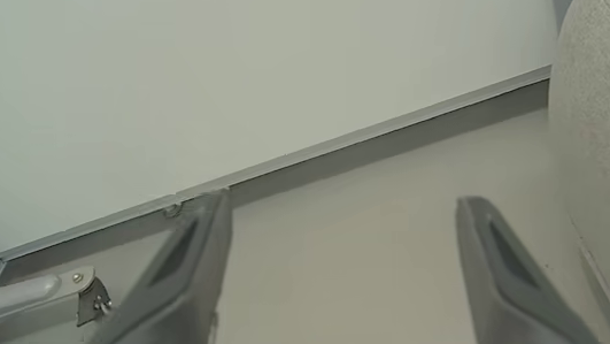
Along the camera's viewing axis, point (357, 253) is 737 mm out.
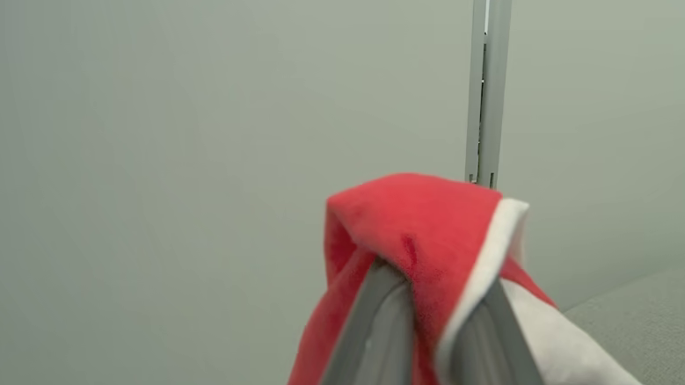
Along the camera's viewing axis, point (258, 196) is 622 mm out.
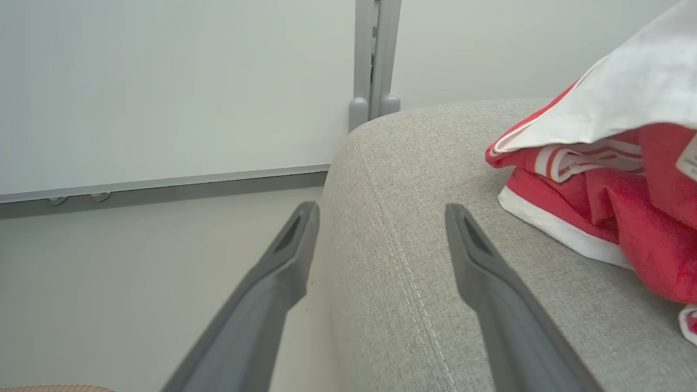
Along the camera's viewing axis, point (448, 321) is 194 mm out.
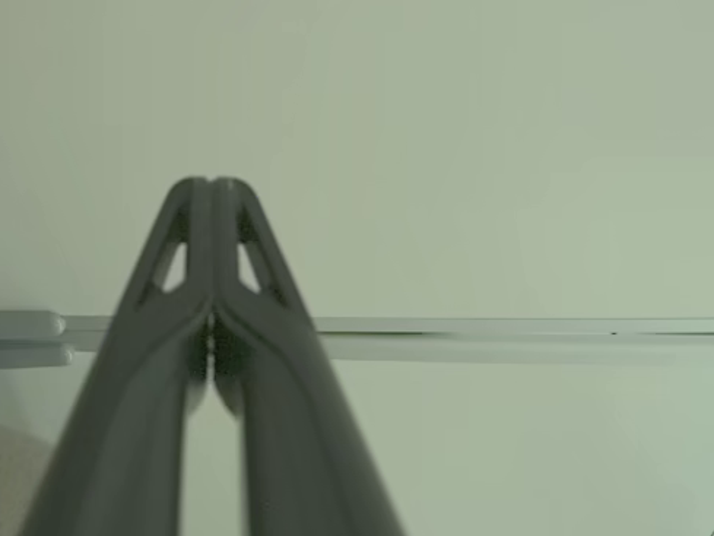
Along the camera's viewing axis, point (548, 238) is 872 mm out.
